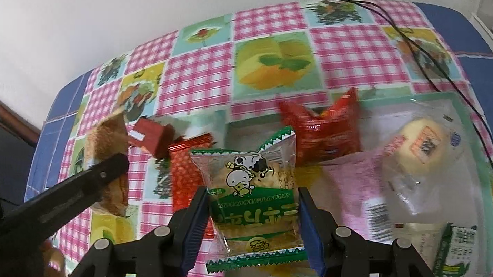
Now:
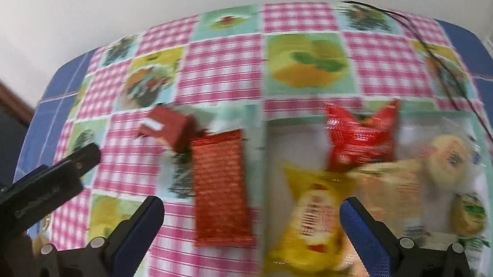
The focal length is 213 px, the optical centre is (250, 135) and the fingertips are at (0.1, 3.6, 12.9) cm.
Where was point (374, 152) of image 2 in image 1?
[328, 143]
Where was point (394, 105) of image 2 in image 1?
[349, 94]
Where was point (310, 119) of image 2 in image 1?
[269, 118]
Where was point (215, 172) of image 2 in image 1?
[188, 174]
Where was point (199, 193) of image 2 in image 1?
[175, 193]
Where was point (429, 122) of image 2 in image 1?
[400, 108]
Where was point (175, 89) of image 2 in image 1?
[157, 102]
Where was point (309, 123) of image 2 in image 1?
[268, 122]
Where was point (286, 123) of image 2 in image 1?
[246, 123]
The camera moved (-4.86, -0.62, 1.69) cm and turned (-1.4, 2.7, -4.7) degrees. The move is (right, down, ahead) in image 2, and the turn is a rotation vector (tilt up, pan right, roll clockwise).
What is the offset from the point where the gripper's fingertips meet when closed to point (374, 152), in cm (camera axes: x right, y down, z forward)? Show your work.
Match in image 1: (328, 143)
Lens distortion: too large to triangulate
Estimated depth ~ 16.3 cm
Right of the camera ~ 10.9 cm
Down from the camera ~ 1.5 cm
From the fingertips = (right, down, depth) - fingertips = (10.9, 1.5, 16.3) - (0.1, 3.6, 12.9) = (10.8, -2.1, 3.4) cm
Between the fingers? no
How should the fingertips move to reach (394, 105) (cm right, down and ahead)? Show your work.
Match in image 1: (349, 94)
Lens distortion: too large to triangulate
Estimated depth ~ 16.7 cm
Right of the camera ~ 13.7 cm
Down from the camera ~ -2.8 cm
From the fingertips = (right, down, depth) - fingertips = (13.7, -2.8, 16.7) - (0.1, 3.6, 12.9) = (13.6, -6.4, 3.8) cm
Between the fingers? no
